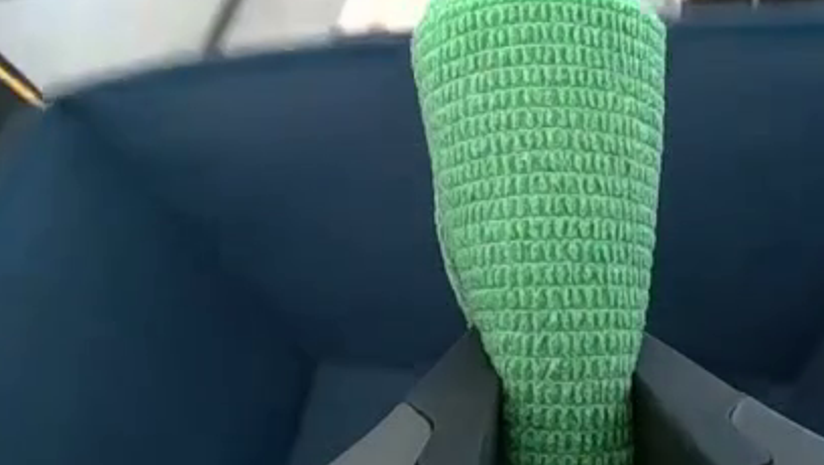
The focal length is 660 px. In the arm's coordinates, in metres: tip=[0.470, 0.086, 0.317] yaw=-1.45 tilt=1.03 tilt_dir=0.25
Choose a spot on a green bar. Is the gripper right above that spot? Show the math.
Green bar: pixel (544, 199)
Spot straight below the gripper: (544, 336)
Offset right in the image ≈ 0.006 m
Offset up in the image ≈ -0.001 m
Image right, in the arm's axes = (cos(yaw), sin(yaw)) = (cos(-1.45), sin(-1.45)) = (0.121, -0.993)
Image up, in the arm's axes = (-sin(yaw), cos(yaw)) = (0.993, 0.121)
Move = offset right × image right + offset up × image up = 0.006 × (0.121, -0.993) + (-0.001) × (0.993, 0.121) = (0.000, -0.006) m
Target = tip + move = (0.470, 0.086) + (0.000, -0.006) = (0.470, 0.080) m
Length of the move = √(0.000² + (-0.006)²) = 0.006 m
Lined up (within 0.02 m)? 0.006 < 0.02, so yes
